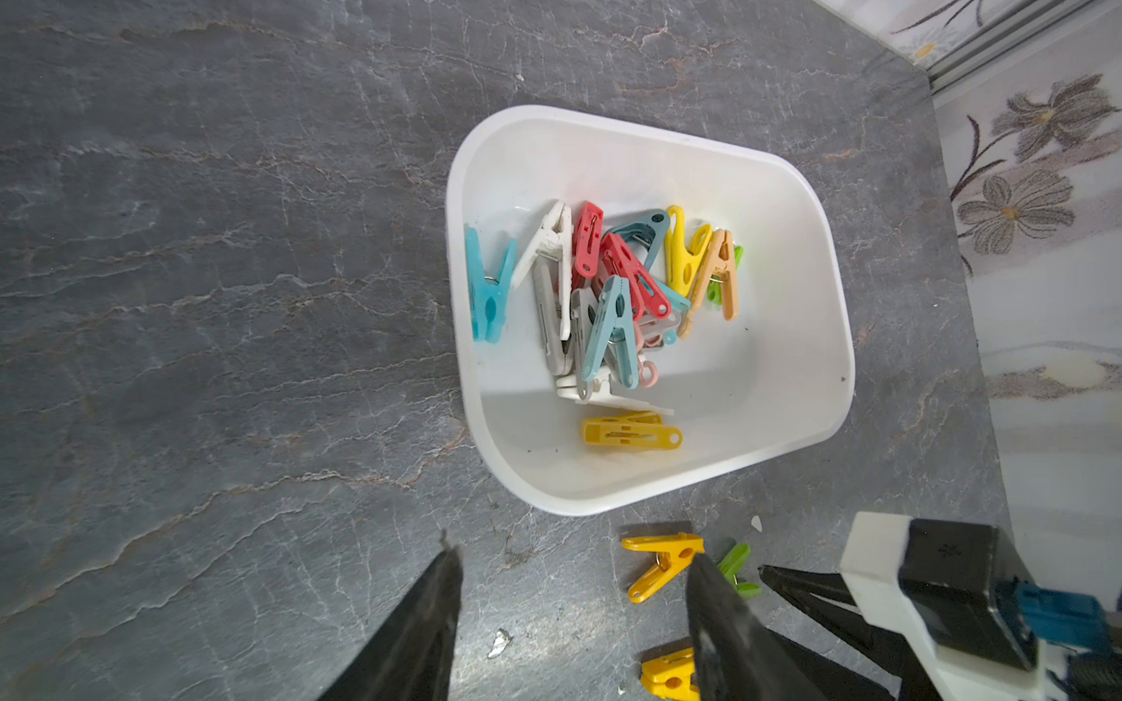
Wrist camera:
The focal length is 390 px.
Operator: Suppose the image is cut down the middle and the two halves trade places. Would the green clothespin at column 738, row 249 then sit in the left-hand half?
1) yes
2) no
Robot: 1
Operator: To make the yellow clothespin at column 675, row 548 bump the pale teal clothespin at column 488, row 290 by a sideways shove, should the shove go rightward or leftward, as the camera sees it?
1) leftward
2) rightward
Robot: 1
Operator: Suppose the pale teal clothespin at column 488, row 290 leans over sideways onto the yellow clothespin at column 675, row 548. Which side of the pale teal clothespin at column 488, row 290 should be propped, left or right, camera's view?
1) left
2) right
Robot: 2
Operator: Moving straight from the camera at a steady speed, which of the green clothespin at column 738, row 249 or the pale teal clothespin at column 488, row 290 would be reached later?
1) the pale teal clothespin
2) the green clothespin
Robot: 2
